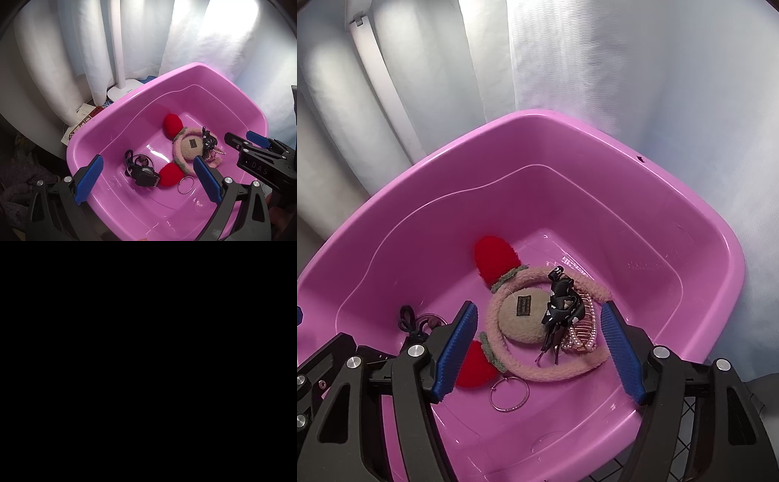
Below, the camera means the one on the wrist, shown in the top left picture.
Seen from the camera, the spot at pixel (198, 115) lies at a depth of 35.2 cm.
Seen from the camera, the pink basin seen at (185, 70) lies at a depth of 22.1 cm.
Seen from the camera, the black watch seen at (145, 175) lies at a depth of 19.8 cm.
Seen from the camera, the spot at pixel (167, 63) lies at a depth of 33.9 cm.
